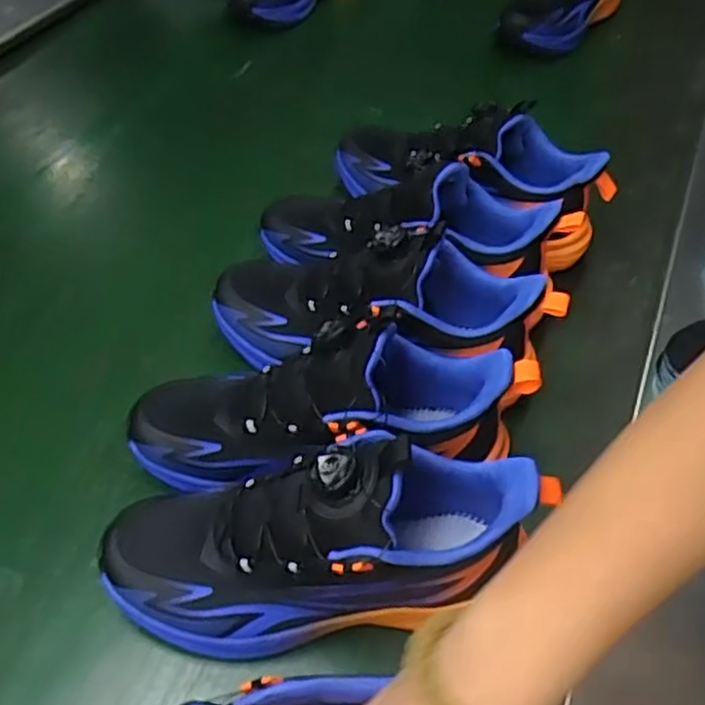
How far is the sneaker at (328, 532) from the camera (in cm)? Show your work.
Opposite edges: (121, 611), (558, 480)
Physical size parallel to the image plane ≈ 26.9 cm
Size in the image = √((558 − 121)² + (611 − 480)²) = 456 px
Focal length ≈ 710 px
Distance = focal length × physical size / size in the image = 710 × 26.9 / 456 = 41.9 cm
